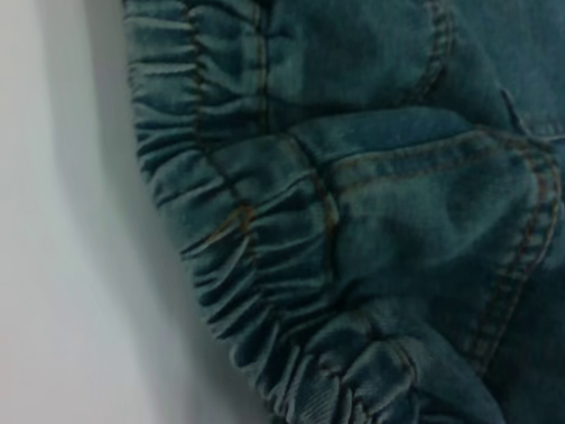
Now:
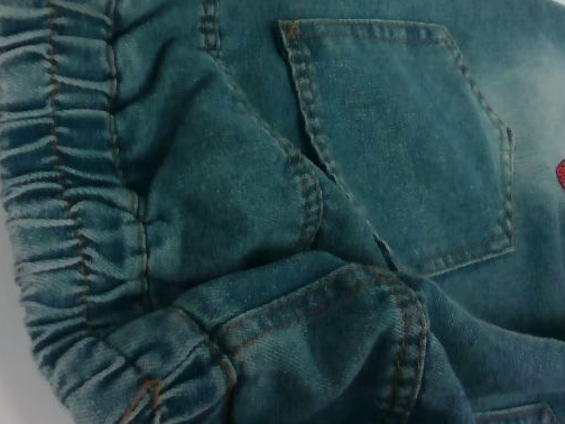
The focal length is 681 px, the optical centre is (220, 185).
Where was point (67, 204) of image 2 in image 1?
[186, 7]
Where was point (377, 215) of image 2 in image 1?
[493, 70]
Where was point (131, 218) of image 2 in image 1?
[252, 29]
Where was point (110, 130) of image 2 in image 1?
out of view
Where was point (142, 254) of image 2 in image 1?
[262, 69]
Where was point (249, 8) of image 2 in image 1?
out of view
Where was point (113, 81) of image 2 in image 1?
out of view
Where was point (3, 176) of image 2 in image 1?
out of view
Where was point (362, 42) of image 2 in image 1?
out of view
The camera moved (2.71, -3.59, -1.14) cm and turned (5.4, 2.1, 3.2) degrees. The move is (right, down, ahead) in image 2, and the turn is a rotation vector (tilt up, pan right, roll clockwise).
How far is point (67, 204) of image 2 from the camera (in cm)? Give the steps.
Match in image 1: (186, 7)
Lens distortion: small
Without the rotation = (186, 7) rotated by (-5.4, -2.1, -3.2) degrees = (154, 77)
Parallax in y = 77 - 204 = -127 px
Pixels from centre = 77 - 185 = -108 px
Depth = (focal length * move down - pixels from centre * move ahead) / parallax = (681 * (-3.59) - (-108) * (-1.14)) / (-127) = (-2444.79 - 123.12) / (-127) = -2567.91 / (-127) = 20.2 cm
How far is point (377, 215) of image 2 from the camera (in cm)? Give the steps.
Match in image 1: (493, 70)
Lens distortion: small
Without the rotation = (493, 70) rotated by (-5.4, -2.1, -3.2) degrees = (456, 122)
Parallax in y = 122 - 215 = -93 px
Pixels from centre = 122 - 185 = -63 px
Depth = (focal length * move down - pixels from centre * move ahead) / parallax = (681 * (-3.59) - (-63) * (-1.14)) / (-93) = (-2444.79 - 71.82) / (-93) = -2516.61 / (-93) = 27.1 cm
